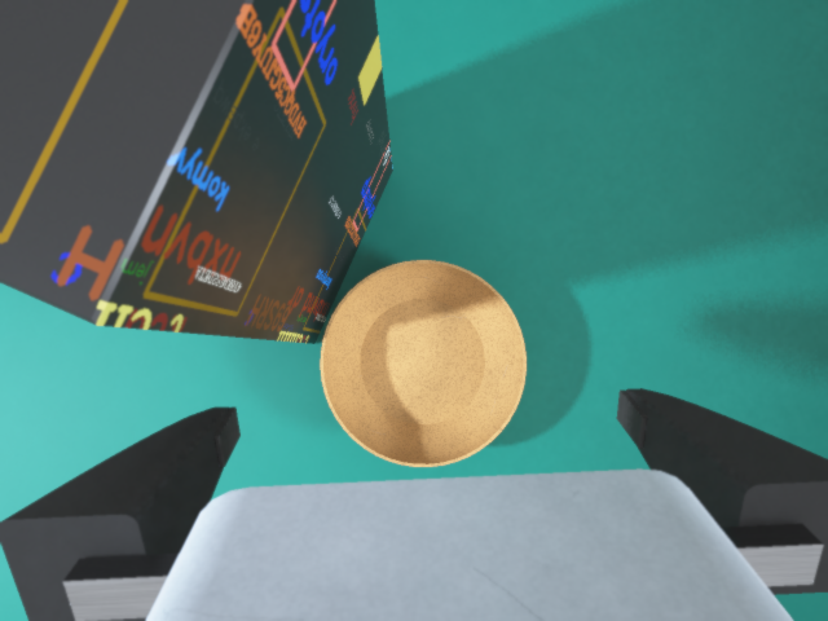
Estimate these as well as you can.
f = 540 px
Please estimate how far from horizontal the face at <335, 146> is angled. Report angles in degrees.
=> 90°.
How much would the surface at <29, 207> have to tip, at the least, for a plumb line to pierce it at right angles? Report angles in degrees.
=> 0°.
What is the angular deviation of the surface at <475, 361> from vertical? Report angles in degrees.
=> 90°.
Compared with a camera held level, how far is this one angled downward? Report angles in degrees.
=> 86°.
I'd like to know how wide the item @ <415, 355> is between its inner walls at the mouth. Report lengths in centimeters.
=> 9cm.
